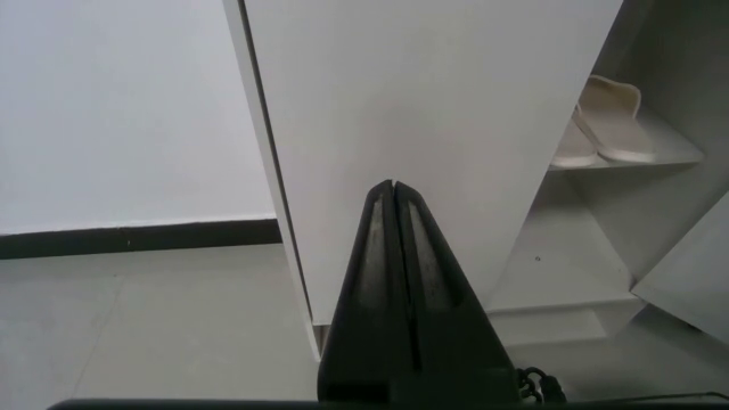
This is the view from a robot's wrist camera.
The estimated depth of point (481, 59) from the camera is 0.260 metres.
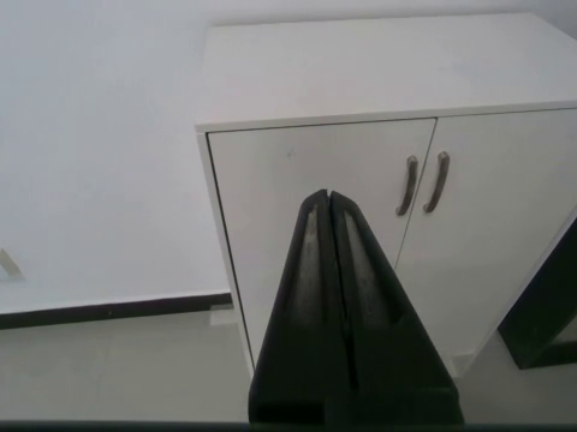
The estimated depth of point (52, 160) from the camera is 0.738 metres.
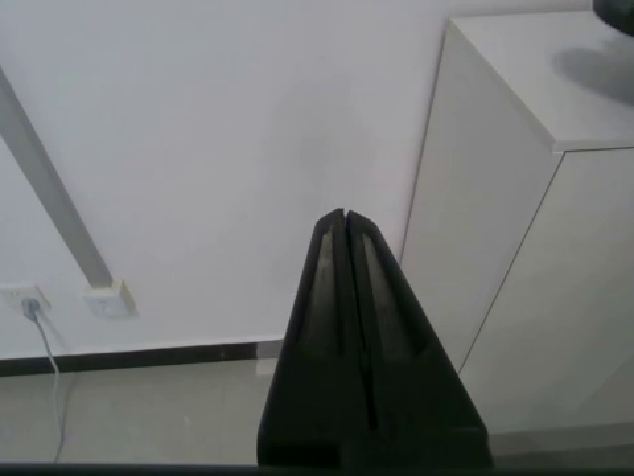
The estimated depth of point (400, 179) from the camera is 0.694 metres.
